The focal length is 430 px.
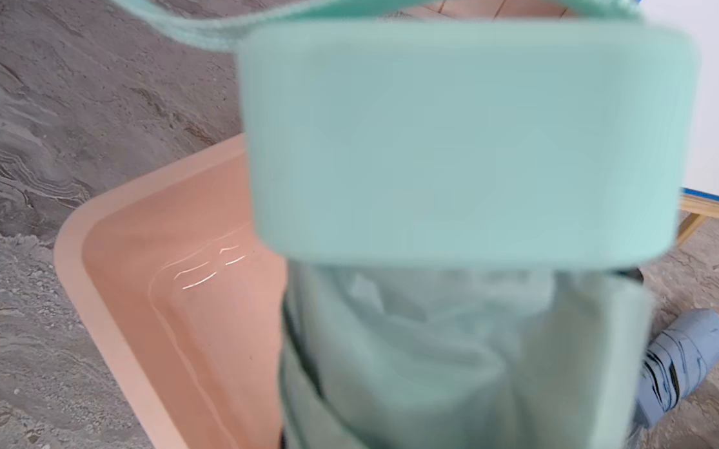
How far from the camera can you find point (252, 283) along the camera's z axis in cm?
39.7

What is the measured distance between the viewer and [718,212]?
0.419m

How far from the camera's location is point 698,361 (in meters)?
0.409

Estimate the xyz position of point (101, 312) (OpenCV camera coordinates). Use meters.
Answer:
(-0.125, 0.042, 0.247)

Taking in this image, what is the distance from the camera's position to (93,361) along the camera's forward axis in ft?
1.192

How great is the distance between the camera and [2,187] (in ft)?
1.276

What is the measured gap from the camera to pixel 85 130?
0.412 metres

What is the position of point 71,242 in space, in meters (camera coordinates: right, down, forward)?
(-0.139, 0.009, 0.249)

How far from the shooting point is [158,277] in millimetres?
379

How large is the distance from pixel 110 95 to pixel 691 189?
0.571 m

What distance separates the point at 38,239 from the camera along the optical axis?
15.05 inches

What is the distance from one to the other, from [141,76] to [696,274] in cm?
65.3

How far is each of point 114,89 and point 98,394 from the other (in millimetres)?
237

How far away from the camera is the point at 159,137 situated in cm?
42.1

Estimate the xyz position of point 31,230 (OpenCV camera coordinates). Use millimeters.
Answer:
(-241, 5, 383)
